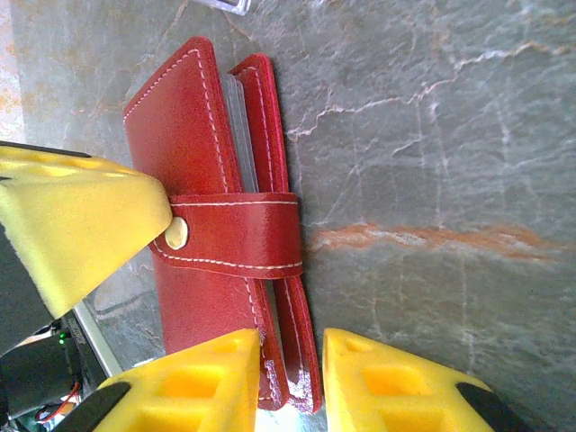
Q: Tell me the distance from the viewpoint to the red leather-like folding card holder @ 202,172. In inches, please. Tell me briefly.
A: Measured from the camera, the red leather-like folding card holder @ 202,172 is 4.0 inches away.
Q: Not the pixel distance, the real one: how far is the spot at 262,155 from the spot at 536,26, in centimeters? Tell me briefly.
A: The straight-line distance between the spot at 262,155 and the spot at 536,26 is 6.5 centimeters.
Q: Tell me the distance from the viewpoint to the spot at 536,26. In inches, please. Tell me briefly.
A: The spot at 536,26 lies at roughly 2.1 inches from the camera.
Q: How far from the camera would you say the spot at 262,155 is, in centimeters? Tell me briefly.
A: Relative to the camera, the spot at 262,155 sits at a depth of 9.9 centimeters.
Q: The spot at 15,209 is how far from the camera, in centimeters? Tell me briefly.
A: The estimated depth of the spot at 15,209 from the camera is 7.6 centimeters.
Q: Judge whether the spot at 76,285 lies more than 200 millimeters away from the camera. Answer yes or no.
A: No.
